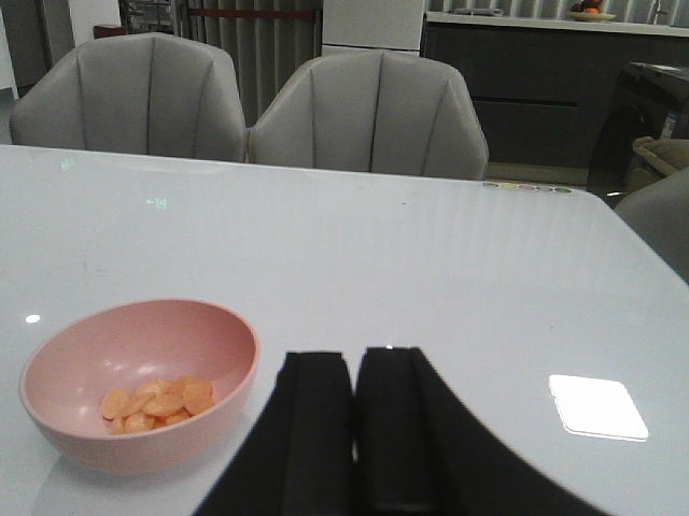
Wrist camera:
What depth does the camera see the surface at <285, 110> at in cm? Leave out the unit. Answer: 109
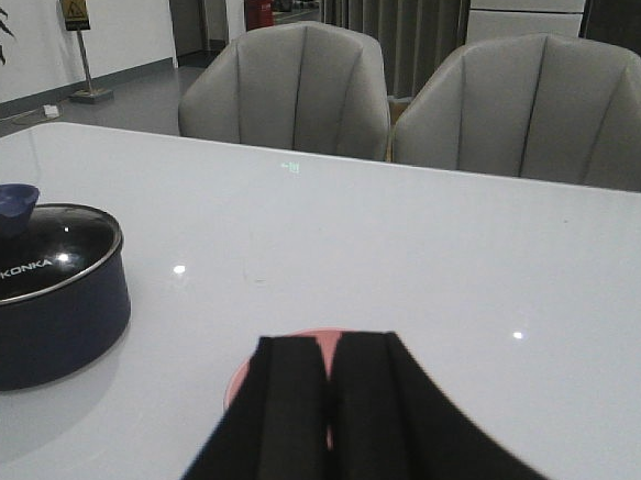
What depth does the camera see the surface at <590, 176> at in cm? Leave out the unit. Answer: 100
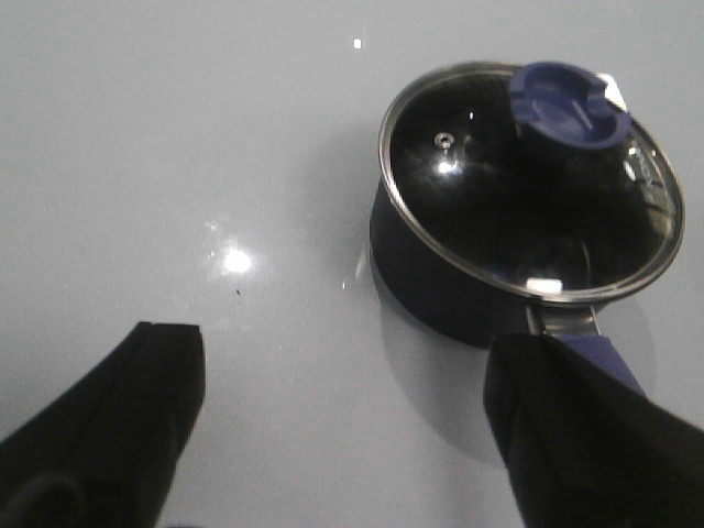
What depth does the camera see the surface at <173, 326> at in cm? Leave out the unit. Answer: 11
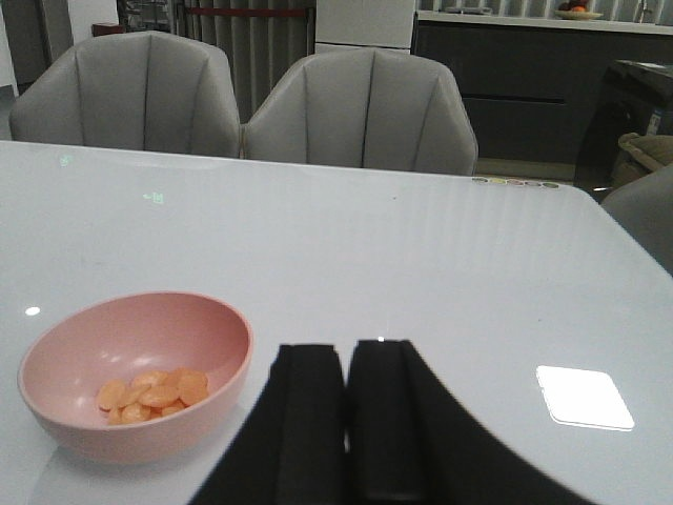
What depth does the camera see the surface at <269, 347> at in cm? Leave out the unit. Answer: 42
